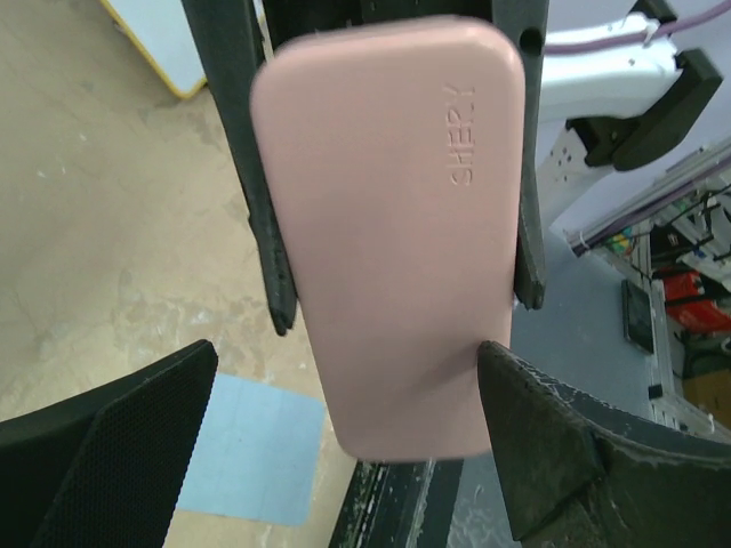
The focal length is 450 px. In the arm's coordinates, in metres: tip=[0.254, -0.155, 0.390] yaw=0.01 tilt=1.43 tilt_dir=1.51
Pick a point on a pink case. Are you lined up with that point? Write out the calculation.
Pink case: pixel (390, 125)
Going straight down, the gripper lands at: (339, 359)
Gap right in the picture: about -0.020 m (measured in the arm's xy plane; from this camera angle, the point appears right of the landing spot)
Gap up in the picture: about 0.031 m
Picture right, in the arm's axes = (cos(yaw), sin(yaw)) = (cos(0.01), sin(0.01)) = (1.000, 0.010)
Picture up, in the arm's axes = (-sin(yaw), cos(yaw)) = (-0.010, 1.000)
Move = gap right * picture right + gap up * picture up = -0.020 * (1.000, 0.010) + 0.031 * (-0.010, 1.000) = (-0.020, 0.031) m
Goal = tip + move = (0.254, -0.155) + (-0.020, 0.031) = (0.234, -0.124) m
Length of the move = sqrt((-0.020)^2 + 0.031^2) = 0.037 m
Lined up (within 0.02 m)? 0.037 >= 0.02, so no
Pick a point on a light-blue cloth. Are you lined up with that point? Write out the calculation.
Light-blue cloth: pixel (257, 445)
Going straight down, the gripper lands at: (339, 359)
Gap right in the picture: about 0.062 m (measured in the arm's xy plane; from this camera angle, the point appears left of the landing spot)
Gap up in the picture: about 0.049 m (measured in the arm's xy plane; from this camera angle, the point appears below the landing spot)
Picture right, in the arm's axes = (cos(yaw), sin(yaw)) = (cos(0.01), sin(0.01)) = (1.000, 0.010)
Picture up, in the arm's axes = (-sin(yaw), cos(yaw)) = (-0.010, 1.000)
Move = gap right * picture right + gap up * picture up = 0.062 * (1.000, 0.010) + 0.049 * (-0.010, 1.000) = (0.062, 0.050) m
Goal = tip + move = (0.254, -0.155) + (0.062, 0.050) = (0.316, -0.105) m
Length of the move = sqrt(0.062^2 + 0.050^2) = 0.080 m
Lined up (within 0.02 m)? 0.080 >= 0.02, so no
